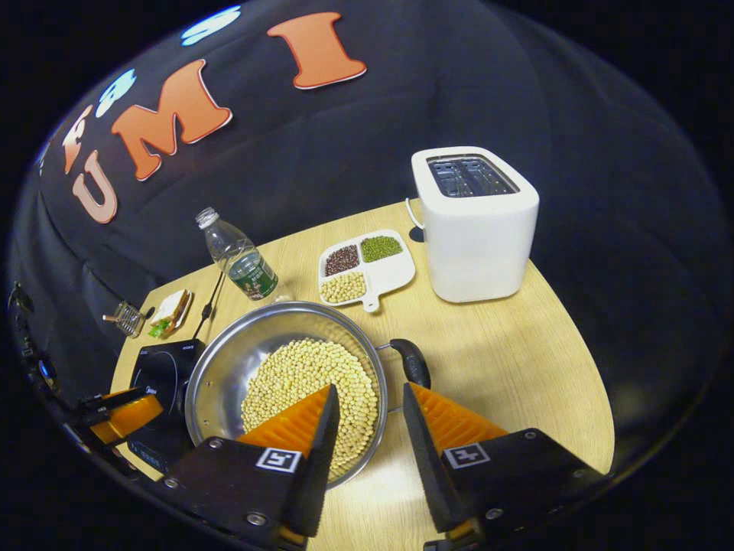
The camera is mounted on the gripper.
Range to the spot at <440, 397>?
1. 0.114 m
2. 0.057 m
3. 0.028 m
1.

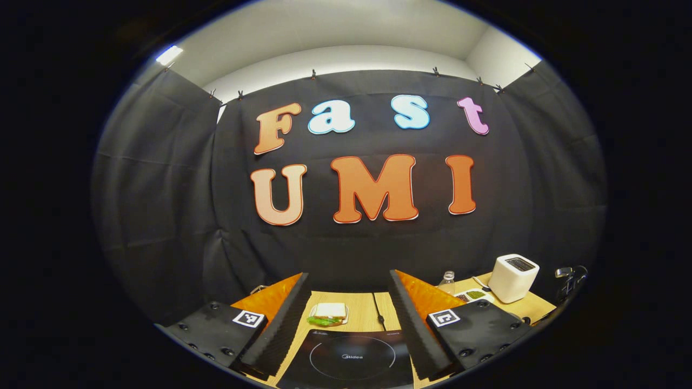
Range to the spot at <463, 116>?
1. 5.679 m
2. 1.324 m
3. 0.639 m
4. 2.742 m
3.

